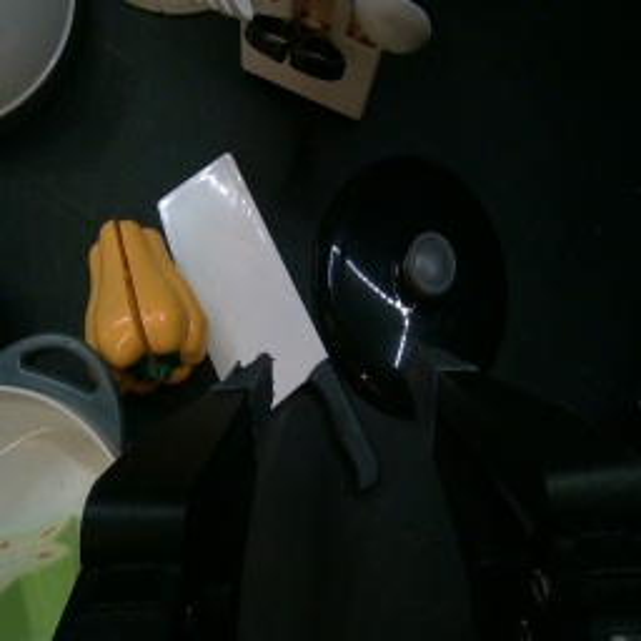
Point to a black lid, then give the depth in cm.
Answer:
(414, 276), 19.7 cm

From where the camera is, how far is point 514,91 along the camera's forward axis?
0.24m

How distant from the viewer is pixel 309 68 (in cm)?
15.1

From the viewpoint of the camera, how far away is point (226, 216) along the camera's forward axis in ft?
0.69

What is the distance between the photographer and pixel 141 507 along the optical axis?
7.1 cm

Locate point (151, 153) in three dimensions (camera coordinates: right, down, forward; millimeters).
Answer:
(-92, -69, 213)

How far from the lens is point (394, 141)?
0.755 feet

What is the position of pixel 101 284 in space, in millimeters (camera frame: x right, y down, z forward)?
(-93, -12, 166)

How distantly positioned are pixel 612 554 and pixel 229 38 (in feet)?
0.81

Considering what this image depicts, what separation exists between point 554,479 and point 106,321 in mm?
156

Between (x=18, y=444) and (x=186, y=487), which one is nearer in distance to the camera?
(x=186, y=487)

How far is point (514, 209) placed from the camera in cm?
23.3

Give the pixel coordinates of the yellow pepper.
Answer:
(136, 301)

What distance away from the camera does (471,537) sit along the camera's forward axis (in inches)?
4.11

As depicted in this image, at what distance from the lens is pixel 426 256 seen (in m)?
0.20

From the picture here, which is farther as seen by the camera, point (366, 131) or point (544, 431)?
point (366, 131)

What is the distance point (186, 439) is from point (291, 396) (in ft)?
0.38

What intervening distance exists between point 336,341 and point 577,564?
144 mm

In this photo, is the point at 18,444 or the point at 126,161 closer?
the point at 18,444
